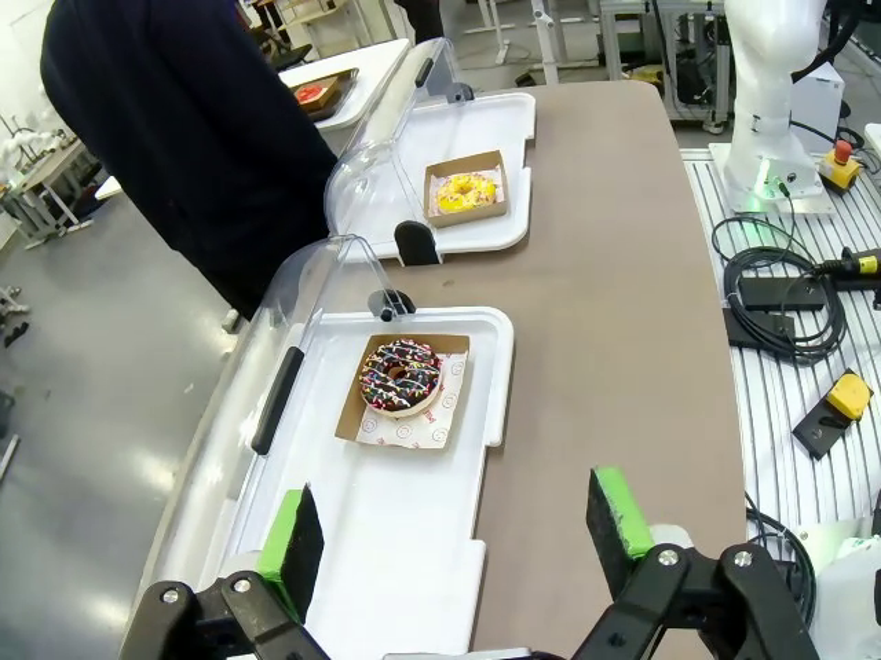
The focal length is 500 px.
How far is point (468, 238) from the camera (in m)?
0.70
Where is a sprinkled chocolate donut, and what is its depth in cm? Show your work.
Position in the image: (399, 377)
Endpoints: (359, 377), (439, 377)
Apparent size = 439 - 359 = 80 px
Physical size ~ 9.3 cm
Depth = focal length * physical size / apparent size = 500 * 9.3 / 80 = 58.1 cm
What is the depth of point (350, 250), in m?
0.50
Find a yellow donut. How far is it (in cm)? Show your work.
Position in the image: (465, 191)
Endpoints: (438, 196), (495, 188)
Apparent size = sqrt((495 - 438)**2 + (196 - 188)**2) = 58 px
Physical size ~ 8.9 cm
Depth = focal length * physical size / apparent size = 500 * 8.9 / 58 = 76.7 cm
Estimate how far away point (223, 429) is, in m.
0.39
